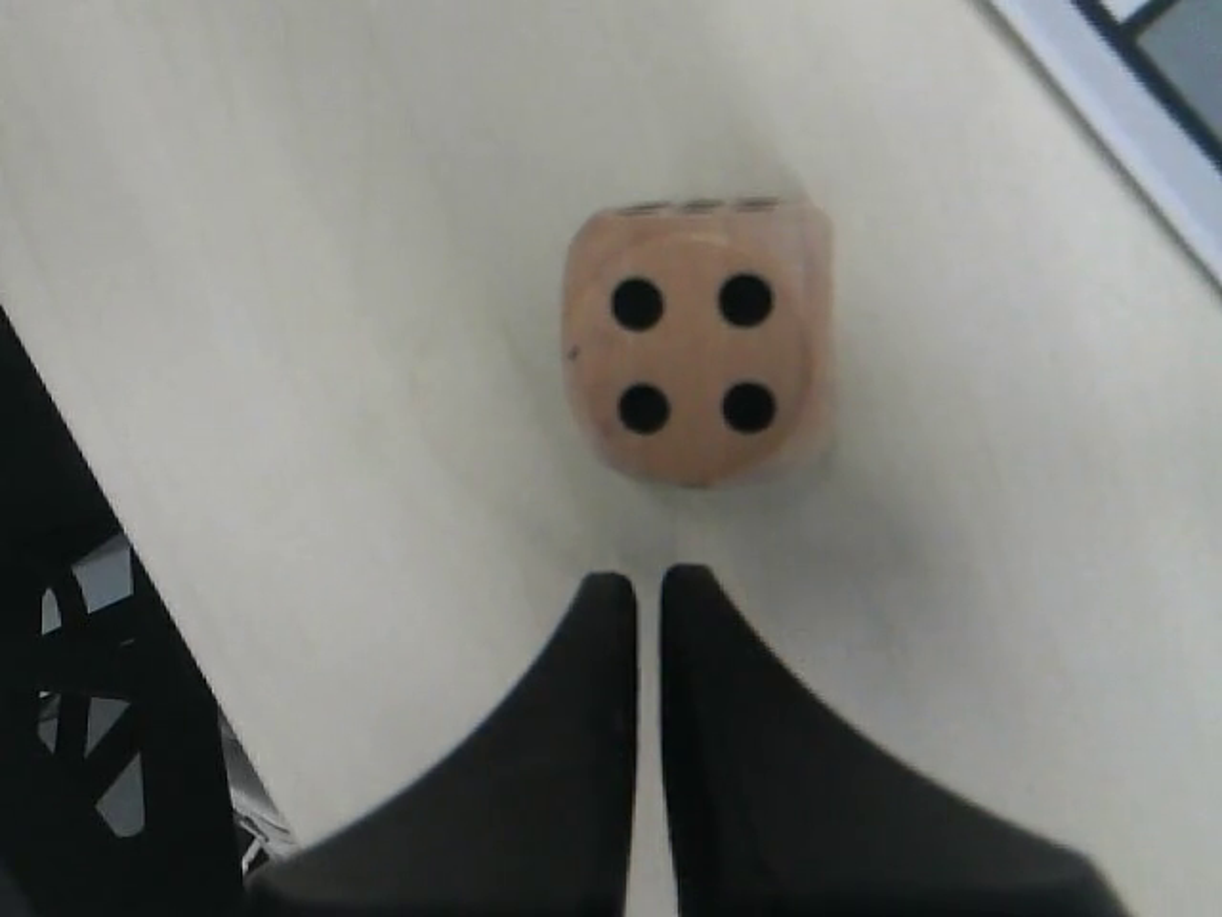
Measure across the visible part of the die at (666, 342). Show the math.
True size ≈ 3.1 cm
Opposite edges: (562, 342), (829, 342)
Size in pixels = 829 - 562 = 267 px
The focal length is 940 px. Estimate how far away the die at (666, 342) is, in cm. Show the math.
Depth = focal length · true size / size in pixels = 940 · 3.1 / 267 = 10.9 cm
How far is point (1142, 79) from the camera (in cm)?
10.7
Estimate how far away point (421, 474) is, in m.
0.139
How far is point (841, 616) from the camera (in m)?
0.132
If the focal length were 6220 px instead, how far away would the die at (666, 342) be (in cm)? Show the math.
Depth = focal length · true size / size in pixels = 6220 · 3.1 / 267 = 72.2 cm
